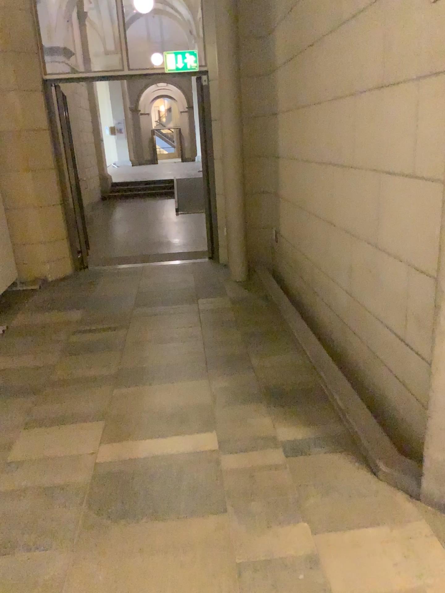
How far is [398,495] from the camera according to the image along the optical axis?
79.6 inches

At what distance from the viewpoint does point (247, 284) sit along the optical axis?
4.96 metres

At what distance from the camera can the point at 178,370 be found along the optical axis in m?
3.26

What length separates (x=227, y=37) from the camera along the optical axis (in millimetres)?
4586

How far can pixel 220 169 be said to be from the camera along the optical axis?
4.91 m

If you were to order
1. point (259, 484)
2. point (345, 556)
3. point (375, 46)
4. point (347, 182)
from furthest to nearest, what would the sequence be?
point (347, 182), point (375, 46), point (259, 484), point (345, 556)

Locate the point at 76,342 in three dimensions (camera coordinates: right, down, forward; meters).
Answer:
(-1.11, 0.41, 3.78)

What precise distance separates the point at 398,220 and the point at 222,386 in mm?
1424

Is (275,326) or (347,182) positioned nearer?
(347,182)

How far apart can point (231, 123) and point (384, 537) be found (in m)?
3.93

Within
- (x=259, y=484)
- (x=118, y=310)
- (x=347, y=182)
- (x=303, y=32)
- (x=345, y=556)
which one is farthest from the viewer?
(x=118, y=310)

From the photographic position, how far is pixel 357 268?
9.78 ft

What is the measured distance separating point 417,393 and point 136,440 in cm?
140

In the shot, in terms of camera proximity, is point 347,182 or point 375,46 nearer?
point 375,46

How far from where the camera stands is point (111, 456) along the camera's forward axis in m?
2.40

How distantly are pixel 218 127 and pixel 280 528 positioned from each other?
12.6ft

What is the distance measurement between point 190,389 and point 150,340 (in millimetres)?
856

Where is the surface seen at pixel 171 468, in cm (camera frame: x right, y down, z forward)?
(-23, 83, 230)

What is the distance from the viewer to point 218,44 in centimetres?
459

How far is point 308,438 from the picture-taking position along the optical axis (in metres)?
2.46

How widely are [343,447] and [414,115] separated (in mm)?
1546

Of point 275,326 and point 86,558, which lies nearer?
point 86,558

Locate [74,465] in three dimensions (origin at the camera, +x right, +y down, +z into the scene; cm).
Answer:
(-70, 84, 234)
